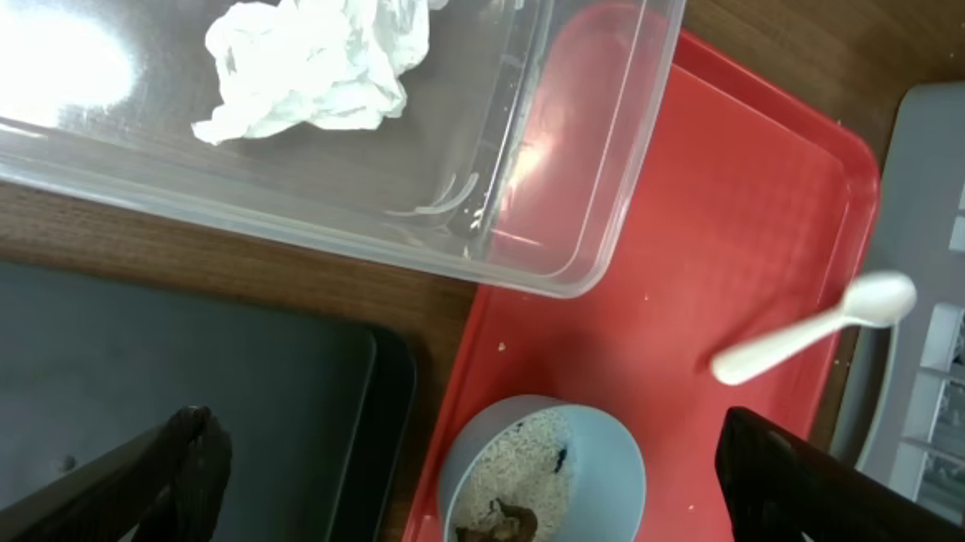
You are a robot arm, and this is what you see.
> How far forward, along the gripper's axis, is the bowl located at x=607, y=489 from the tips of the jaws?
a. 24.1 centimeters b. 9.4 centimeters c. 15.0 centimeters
c
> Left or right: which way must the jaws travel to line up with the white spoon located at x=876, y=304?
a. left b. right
b
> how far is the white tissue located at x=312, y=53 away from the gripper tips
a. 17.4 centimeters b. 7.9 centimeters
a
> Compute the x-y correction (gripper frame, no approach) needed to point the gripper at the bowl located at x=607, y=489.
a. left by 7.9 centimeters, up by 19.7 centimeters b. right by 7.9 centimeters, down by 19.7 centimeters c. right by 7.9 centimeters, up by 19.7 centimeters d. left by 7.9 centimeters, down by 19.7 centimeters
b
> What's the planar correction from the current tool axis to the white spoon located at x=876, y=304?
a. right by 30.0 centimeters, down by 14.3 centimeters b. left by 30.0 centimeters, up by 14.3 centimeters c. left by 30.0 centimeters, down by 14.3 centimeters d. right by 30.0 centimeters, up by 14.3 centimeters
a
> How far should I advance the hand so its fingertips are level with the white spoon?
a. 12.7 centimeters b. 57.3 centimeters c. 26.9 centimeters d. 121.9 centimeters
c
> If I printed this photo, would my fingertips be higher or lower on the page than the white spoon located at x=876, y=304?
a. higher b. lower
b
